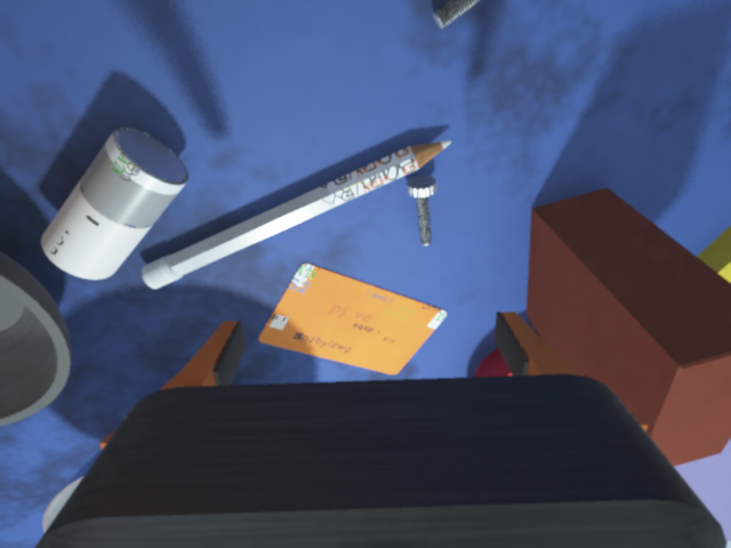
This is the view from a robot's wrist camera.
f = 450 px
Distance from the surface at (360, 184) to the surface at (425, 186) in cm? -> around 3 cm
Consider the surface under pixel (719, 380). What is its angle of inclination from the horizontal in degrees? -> around 0 degrees
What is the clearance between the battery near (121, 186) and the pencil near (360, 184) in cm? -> around 1 cm
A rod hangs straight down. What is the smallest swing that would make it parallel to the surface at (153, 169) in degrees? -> around 1 degree
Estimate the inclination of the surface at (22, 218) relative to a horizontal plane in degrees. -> around 0 degrees
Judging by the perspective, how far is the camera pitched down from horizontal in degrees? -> around 50 degrees
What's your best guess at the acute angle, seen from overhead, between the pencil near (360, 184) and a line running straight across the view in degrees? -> around 22 degrees
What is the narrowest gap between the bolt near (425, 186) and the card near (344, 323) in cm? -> around 3 cm
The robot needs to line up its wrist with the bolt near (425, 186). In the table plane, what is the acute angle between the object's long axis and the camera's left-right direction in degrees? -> around 81 degrees
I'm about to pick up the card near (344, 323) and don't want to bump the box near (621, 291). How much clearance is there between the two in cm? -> around 4 cm
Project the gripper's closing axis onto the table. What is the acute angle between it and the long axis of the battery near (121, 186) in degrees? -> around 43 degrees
